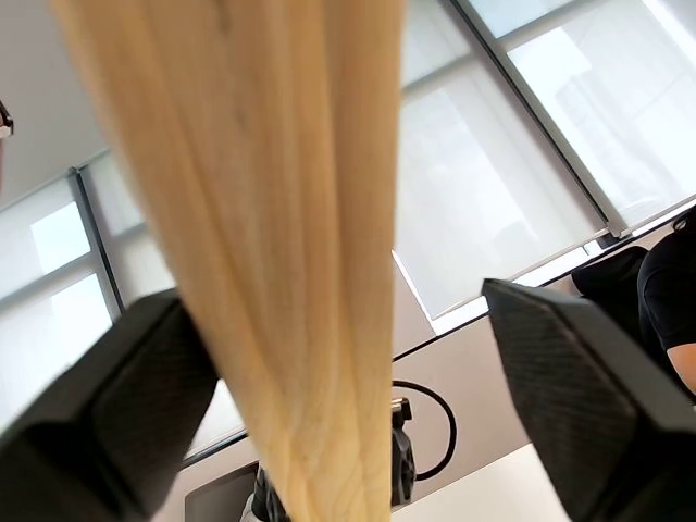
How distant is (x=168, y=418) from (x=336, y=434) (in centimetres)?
4.3

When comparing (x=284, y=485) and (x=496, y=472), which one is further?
(x=496, y=472)

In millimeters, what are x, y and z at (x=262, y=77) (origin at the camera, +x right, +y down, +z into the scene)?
(-14, -29, 49)

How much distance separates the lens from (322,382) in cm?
7.9

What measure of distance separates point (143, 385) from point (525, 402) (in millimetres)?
78

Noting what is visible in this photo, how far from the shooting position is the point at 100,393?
50 millimetres

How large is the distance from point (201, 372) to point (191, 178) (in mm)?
42

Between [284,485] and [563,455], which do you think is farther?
[284,485]

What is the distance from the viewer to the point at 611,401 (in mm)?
51

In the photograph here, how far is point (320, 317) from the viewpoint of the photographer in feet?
0.23

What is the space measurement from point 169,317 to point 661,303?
97.7 cm

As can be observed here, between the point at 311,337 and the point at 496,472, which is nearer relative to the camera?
the point at 311,337

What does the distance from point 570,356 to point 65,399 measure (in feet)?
0.27

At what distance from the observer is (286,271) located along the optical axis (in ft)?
0.21

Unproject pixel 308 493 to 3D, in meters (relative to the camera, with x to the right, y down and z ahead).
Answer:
(-0.015, 0.068, 0.104)

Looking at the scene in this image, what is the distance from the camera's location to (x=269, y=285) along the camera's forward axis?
0.215 feet

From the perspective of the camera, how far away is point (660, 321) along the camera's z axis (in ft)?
2.36

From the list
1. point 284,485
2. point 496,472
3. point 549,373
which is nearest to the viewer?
point 549,373

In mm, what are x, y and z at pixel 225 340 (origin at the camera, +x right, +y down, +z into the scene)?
(-28, 14, 72)

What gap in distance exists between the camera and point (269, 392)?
0.08 metres

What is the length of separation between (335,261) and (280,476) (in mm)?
72

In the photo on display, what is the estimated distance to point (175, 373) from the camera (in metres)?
0.07

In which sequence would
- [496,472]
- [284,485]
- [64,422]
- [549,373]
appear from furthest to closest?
[496,472], [284,485], [549,373], [64,422]
